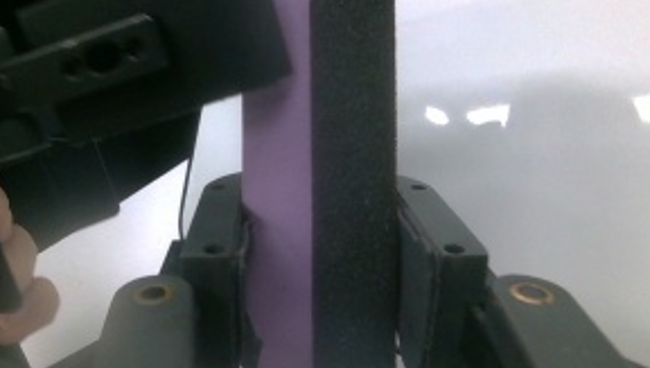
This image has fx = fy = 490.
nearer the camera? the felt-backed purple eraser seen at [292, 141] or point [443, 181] The felt-backed purple eraser seen at [292, 141].
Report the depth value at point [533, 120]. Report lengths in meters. 0.164 m.
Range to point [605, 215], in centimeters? 14.7 cm.
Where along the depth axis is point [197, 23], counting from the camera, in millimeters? 80 mm.
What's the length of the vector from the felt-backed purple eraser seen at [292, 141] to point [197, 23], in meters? 0.026 m.
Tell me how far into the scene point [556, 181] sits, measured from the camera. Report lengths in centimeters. 15.6 cm.
